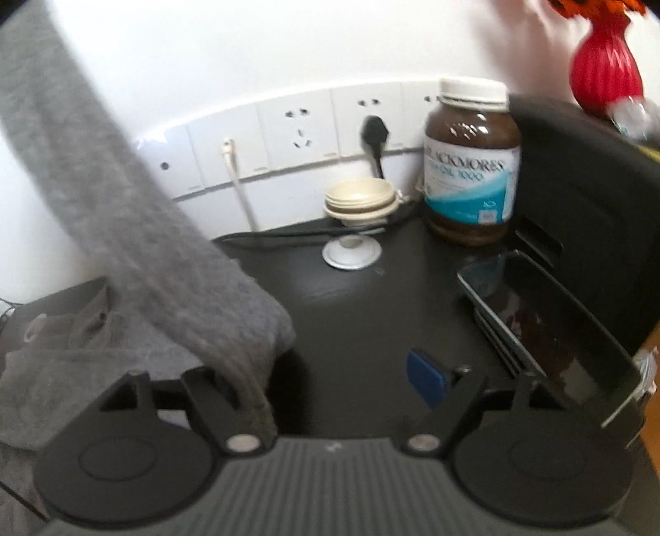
Which is farther away in this picture, pixel [258, 239] or pixel [369, 428]? Answer: Pixel [258, 239], I'd say.
What's the distance to pixel [272, 129] from the camera position? Answer: About 11.9in from the camera.
pixel [99, 325] further than 20in from cam
(yes/no) Answer: No.
What's the z-distance of pixel [237, 50] from the camera? Answer: The depth is 9.6in.
Give me the range from the camera to pixel [86, 356]. Answer: 7.5in.
How far away from the viewer does pixel [307, 124] sit? Answer: The depth is 12.0in.
